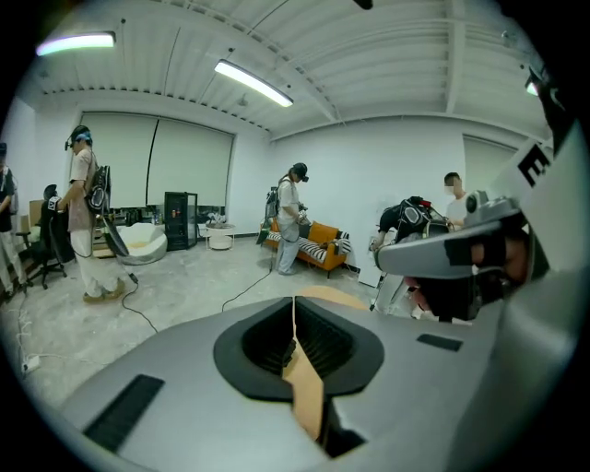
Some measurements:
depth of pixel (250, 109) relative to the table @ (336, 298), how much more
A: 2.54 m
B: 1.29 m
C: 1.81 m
B

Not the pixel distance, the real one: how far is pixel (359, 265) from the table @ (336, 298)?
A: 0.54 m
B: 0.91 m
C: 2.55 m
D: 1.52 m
D

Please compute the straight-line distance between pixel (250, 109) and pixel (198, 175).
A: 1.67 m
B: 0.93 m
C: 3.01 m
A

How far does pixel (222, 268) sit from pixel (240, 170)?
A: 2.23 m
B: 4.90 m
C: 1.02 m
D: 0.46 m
A

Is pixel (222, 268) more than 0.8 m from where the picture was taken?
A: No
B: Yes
B

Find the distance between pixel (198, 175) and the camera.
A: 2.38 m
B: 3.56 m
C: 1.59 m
A

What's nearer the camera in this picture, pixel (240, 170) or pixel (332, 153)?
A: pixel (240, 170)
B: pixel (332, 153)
B

